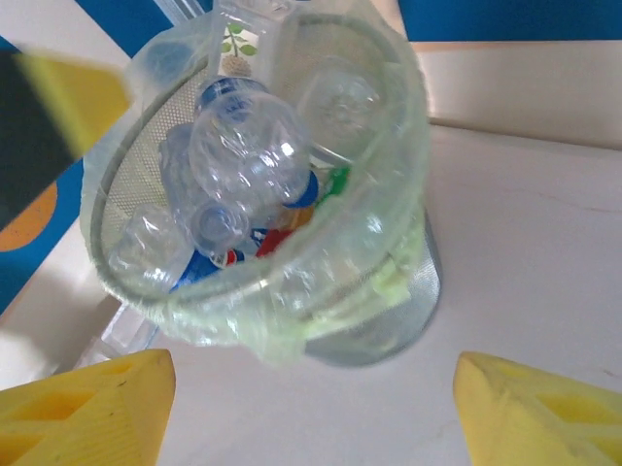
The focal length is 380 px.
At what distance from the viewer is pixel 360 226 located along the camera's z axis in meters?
0.196

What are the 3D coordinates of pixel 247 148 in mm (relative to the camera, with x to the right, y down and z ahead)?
(-37, -51, 231)

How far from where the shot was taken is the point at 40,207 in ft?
1.928

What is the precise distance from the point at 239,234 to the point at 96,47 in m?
0.529

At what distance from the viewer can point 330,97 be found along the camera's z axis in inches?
9.88

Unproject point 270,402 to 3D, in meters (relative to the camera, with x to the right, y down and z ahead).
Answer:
(-0.047, 0.207, 0.465)

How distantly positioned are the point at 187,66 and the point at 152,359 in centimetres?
33.8

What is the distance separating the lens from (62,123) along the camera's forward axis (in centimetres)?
12.5

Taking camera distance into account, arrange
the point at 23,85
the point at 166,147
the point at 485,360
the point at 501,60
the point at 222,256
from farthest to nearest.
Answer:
the point at 501,60 > the point at 166,147 > the point at 222,256 > the point at 23,85 > the point at 485,360

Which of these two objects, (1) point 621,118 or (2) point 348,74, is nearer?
(2) point 348,74

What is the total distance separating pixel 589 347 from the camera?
1.161ft

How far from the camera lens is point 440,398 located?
38.7 cm

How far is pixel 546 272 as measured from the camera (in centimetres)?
40.1

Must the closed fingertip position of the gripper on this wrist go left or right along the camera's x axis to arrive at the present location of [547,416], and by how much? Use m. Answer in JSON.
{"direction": "right", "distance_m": 0.038}

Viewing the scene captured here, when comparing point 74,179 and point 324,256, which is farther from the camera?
point 74,179

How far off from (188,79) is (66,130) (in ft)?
0.848

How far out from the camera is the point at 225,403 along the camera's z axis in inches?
19.33

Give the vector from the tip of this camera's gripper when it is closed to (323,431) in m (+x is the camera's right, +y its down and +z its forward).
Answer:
(0.014, 0.187, 0.328)

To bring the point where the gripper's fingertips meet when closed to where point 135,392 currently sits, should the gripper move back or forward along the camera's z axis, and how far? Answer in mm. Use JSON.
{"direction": "back", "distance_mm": 19}

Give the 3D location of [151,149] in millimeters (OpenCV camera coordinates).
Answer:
(-143, -76, 345)

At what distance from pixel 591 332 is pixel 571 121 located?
246 mm

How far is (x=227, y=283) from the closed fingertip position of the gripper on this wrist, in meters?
0.118

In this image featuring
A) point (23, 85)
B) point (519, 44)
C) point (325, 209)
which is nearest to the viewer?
point (23, 85)

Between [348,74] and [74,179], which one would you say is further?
[74,179]

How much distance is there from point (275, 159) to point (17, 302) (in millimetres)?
602

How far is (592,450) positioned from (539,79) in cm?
47.3

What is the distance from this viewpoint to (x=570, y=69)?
39.4 cm
